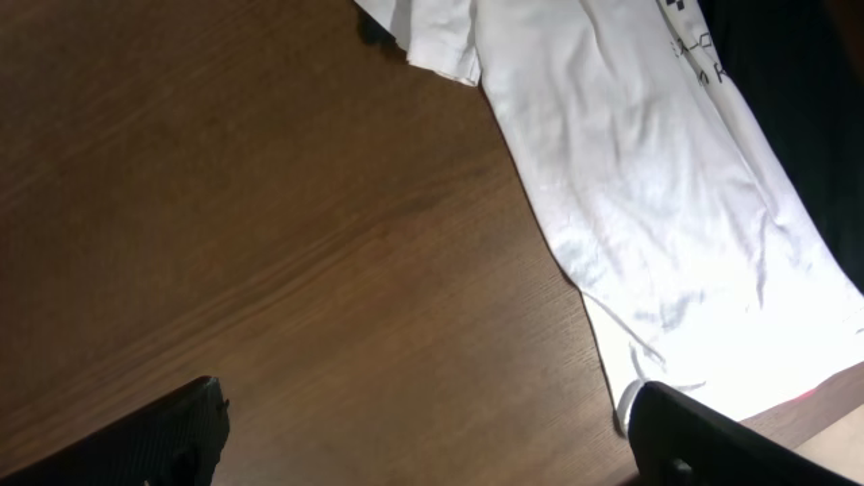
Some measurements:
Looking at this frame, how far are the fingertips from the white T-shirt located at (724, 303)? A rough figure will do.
39 centimetres away.
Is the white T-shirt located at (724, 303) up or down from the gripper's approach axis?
Shift down.
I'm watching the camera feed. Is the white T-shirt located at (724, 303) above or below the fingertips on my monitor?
The white T-shirt located at (724, 303) appears above the fingertips in the camera image.
